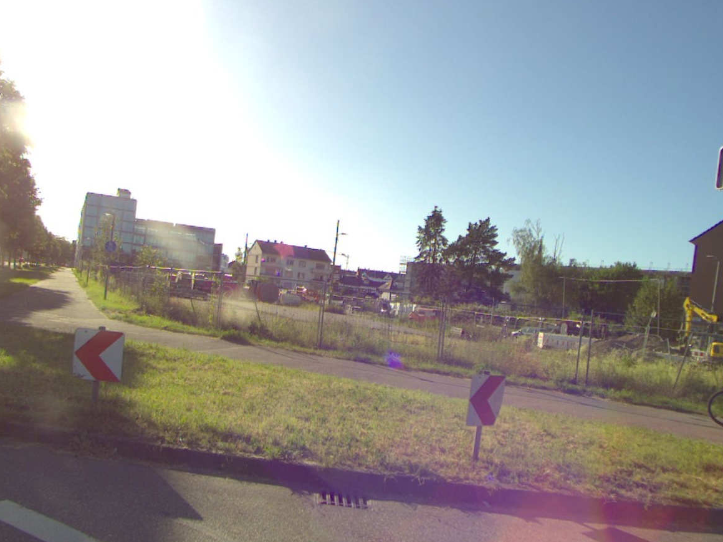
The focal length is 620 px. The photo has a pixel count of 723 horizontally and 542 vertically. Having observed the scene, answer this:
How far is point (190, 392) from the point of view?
7.96 meters

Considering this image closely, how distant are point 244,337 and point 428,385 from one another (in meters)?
6.51

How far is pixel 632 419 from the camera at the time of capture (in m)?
12.2

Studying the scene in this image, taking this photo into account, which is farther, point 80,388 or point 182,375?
point 182,375

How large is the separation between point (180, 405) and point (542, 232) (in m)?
73.5

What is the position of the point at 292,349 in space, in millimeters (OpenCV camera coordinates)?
(-1944, 2118, 16897)

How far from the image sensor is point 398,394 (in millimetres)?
10711

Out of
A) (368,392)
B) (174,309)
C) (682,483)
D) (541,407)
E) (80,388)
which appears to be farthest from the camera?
(174,309)

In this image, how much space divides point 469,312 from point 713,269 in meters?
25.6

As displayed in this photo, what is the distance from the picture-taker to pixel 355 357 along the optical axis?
1632cm

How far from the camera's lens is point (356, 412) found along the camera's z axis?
8.39 m

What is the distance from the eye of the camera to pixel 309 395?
30.8 ft

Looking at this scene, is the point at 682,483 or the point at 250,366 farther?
the point at 250,366

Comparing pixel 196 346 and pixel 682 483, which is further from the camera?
pixel 196 346

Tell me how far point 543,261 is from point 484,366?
2470 inches

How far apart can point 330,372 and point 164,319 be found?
10.4 metres

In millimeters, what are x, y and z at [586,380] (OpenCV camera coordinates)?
(5634, 2694, 15852)

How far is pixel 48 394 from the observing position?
644 cm

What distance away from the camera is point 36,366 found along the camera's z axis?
8.77m

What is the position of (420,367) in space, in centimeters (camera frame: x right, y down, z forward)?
(149, 242, 1594)

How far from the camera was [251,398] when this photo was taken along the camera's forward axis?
8.34 metres

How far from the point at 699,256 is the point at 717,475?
50929 millimetres

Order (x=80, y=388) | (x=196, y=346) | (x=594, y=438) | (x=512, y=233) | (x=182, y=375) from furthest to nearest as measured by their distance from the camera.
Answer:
(x=512, y=233)
(x=196, y=346)
(x=182, y=375)
(x=594, y=438)
(x=80, y=388)
